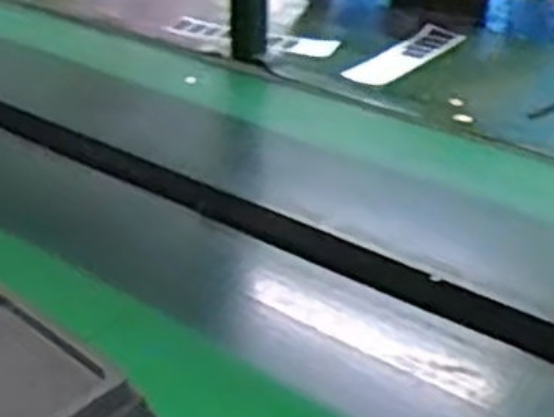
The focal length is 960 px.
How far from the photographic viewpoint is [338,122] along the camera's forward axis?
129.5 centimetres

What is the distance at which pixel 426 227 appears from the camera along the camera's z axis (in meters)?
1.32

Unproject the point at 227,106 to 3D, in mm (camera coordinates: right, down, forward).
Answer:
(-73, -146, 1383)

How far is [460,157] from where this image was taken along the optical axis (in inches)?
49.59

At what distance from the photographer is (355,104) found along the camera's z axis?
51.28 inches

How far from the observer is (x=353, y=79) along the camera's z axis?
1.39 metres

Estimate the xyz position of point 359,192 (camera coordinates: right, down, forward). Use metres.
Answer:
(0.108, -0.020, 1.296)

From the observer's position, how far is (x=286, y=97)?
1.33 meters

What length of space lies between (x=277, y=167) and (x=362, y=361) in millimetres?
528

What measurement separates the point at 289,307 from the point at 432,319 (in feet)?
0.43

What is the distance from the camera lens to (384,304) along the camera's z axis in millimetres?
899

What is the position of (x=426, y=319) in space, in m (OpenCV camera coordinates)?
(0.134, 0.101, 0.888)

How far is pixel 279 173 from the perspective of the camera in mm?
1305

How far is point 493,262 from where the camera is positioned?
1.35 metres
